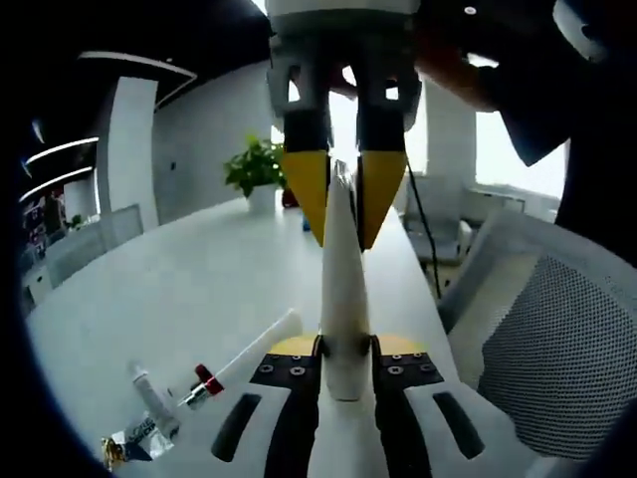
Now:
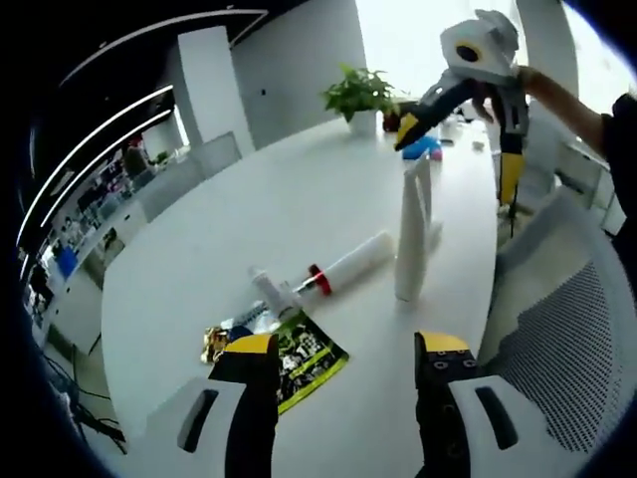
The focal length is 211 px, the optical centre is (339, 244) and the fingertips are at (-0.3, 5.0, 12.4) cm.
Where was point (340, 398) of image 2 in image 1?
out of view
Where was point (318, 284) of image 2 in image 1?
[211, 393]
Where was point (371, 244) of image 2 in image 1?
[277, 328]
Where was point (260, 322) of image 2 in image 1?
[153, 441]
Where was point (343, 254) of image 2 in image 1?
[242, 350]
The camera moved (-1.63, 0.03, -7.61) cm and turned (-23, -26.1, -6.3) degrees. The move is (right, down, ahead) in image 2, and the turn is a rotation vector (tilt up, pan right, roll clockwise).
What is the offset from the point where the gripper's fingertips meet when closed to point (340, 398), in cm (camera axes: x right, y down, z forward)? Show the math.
Match in image 1: out of view, so can't triangulate
Depth by eye ≈ 17.9 cm
Right of the camera ≈ 0.1 cm
Down from the camera ≈ 16.2 cm
From the fingertips = (right, down, depth) − fingertips = (0.1, 16.2, 17.9) − (-0.3, 5.0, 12.4) = (0.4, 11.2, 5.5) cm
Between the fingers? no
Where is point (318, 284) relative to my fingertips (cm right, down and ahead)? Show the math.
Match in image 1: (211, 393)
Lens distortion: too large to triangulate
Depth by eye ≈ 26.6 cm
Right of the camera ≈ -2.8 cm
Down from the camera ≈ 5.0 cm
From the fingertips = (right, down, depth) − fingertips = (-2.8, 5.0, 26.6) − (-0.3, 5.0, 12.4) = (-2.5, 0.0, 14.2) cm
Between the fingers? no
